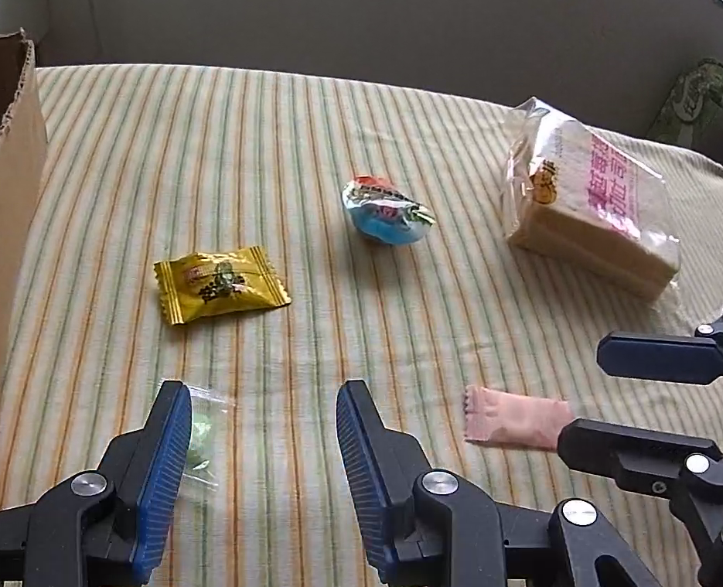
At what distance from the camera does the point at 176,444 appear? 9.6 centimetres
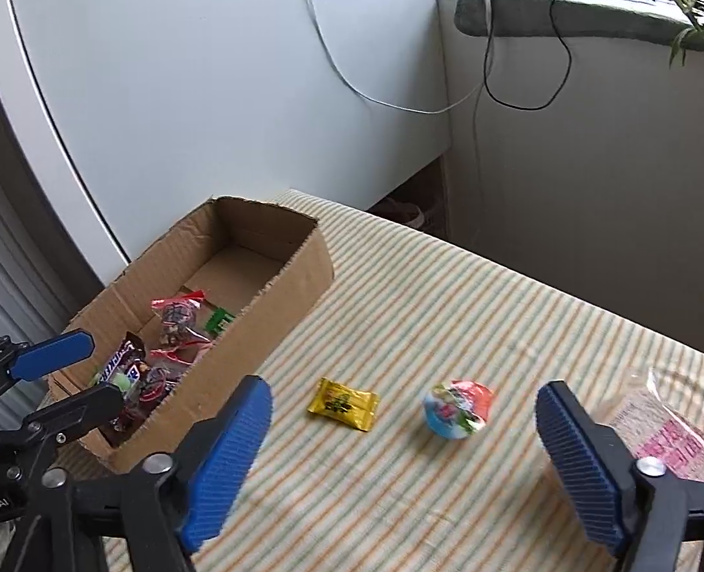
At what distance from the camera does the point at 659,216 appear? 48.5 centimetres
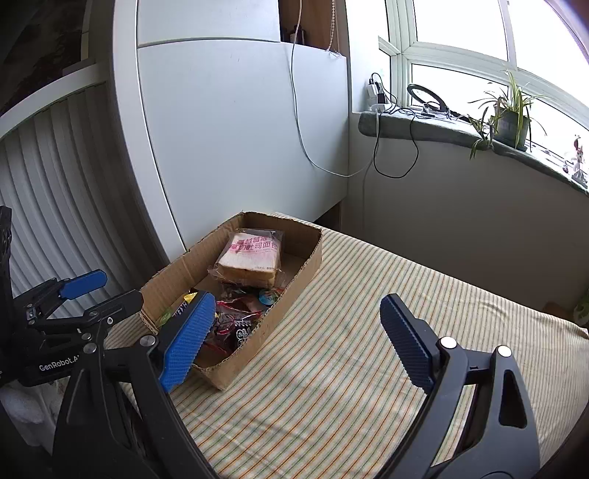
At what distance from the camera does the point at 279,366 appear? 22.5 centimetres
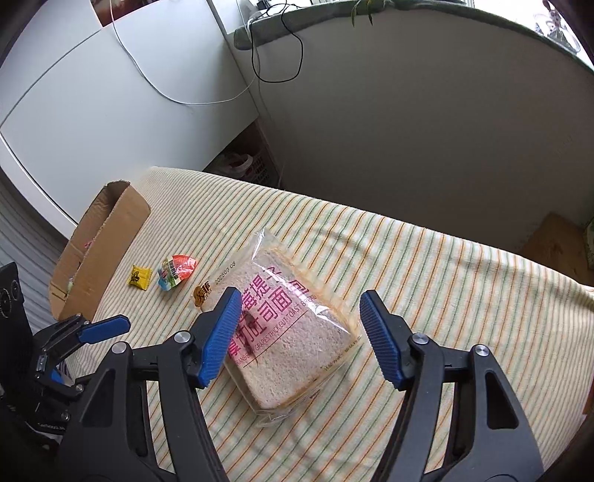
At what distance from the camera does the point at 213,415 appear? 13.3 centimetres
